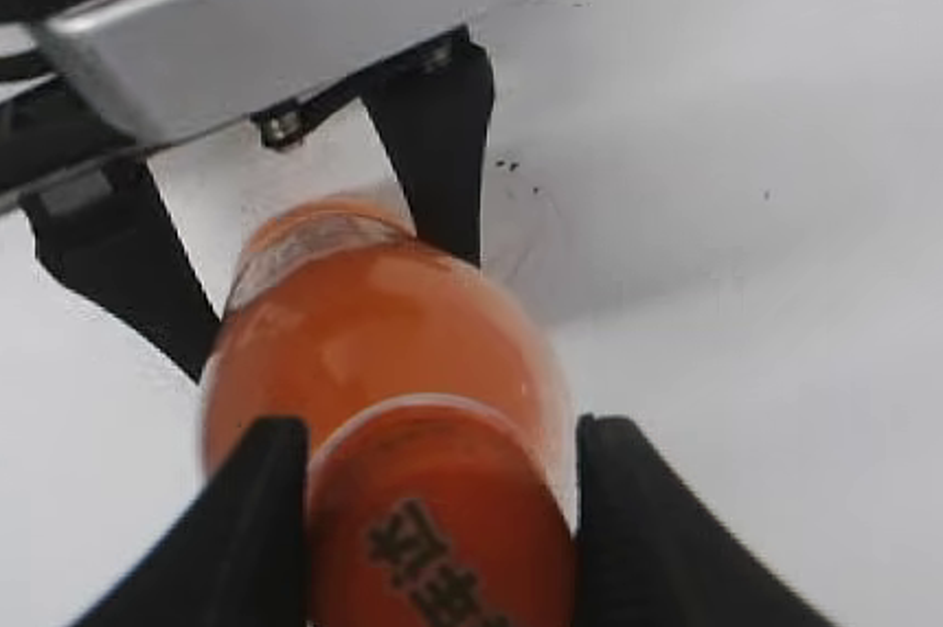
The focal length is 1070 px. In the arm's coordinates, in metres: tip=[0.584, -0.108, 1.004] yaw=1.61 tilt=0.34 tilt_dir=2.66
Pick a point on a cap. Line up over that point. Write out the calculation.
Cap: at (448, 573)
Where the gripper would land: (446, 509)
Offset right in the picture: about -0.003 m
Offset up in the picture: about -0.002 m
Picture right, in the arm's axes = (cos(yaw), sin(yaw)) = (cos(1.61), sin(1.61)) = (-0.039, 0.999)
Picture up, in the arm's axes = (-sin(yaw), cos(yaw)) = (-0.999, -0.039)
Move = offset right * picture right + offset up * picture up = -0.003 * (-0.039, 0.999) + (-0.002) * (-0.999, -0.039) = (0.002, -0.003) m
New position = tip + move = (0.584, -0.108) + (0.002, -0.003) = (0.586, -0.111) m
Distance to move = sqrt(0.002^2 + (-0.003)^2) = 0.004 m
Already lined up (within 0.02 m)? 0.004 < 0.02, so yes
